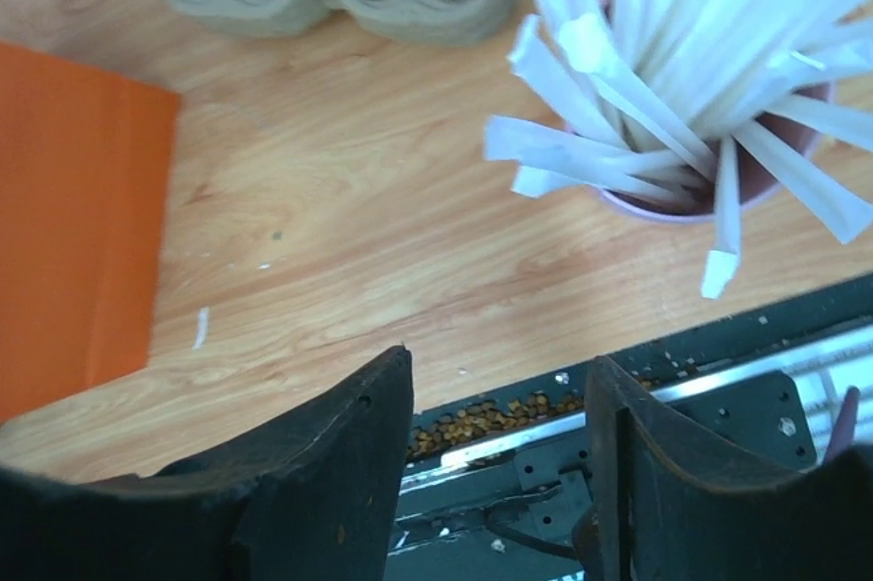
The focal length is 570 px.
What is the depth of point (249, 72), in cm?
39.7
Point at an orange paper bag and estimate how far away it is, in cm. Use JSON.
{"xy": [67, 129], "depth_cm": 32.1}
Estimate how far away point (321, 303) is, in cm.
41.5
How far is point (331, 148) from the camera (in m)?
0.40
